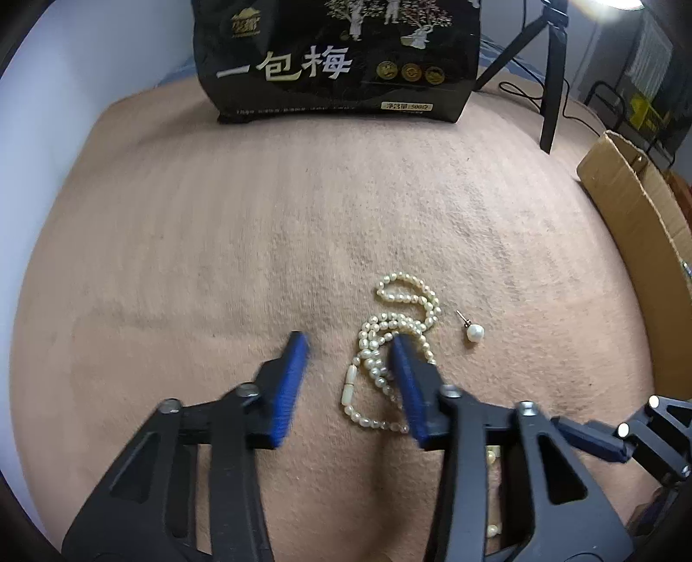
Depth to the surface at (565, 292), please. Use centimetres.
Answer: Around 13.0 centimetres
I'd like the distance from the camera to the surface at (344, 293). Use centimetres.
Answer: Around 12.9 centimetres
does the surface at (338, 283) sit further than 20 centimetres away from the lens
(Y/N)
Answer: N
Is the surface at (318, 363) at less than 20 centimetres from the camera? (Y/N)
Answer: Y
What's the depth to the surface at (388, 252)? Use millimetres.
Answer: Around 140 millimetres
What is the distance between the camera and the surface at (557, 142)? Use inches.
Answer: Around 8.6 inches
